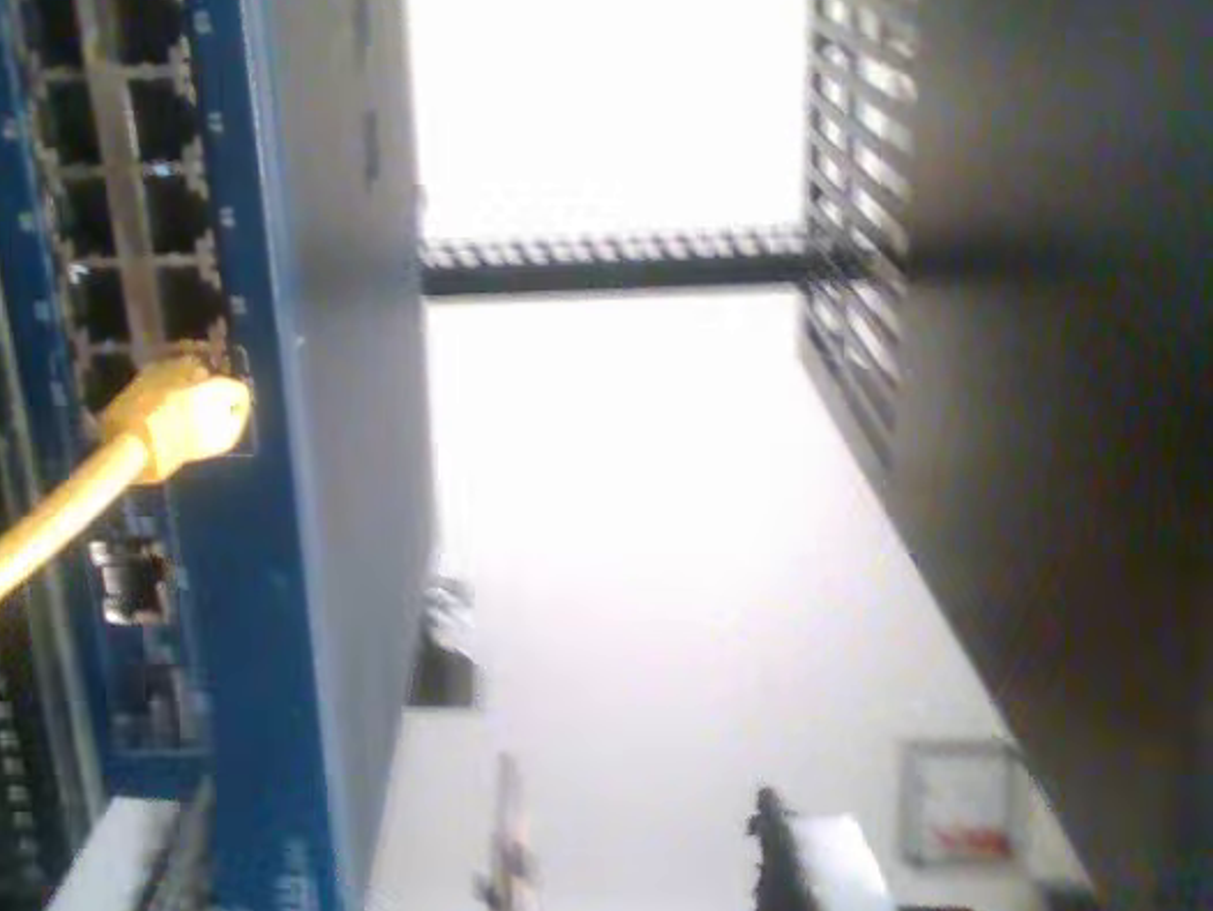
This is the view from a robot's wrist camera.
1. Would you mind estimating how wide the port at <130, 563> is?
About 1.1 centimeters.
2. Give me the depth of the port at <130, 563>.
About 23.7 centimeters.
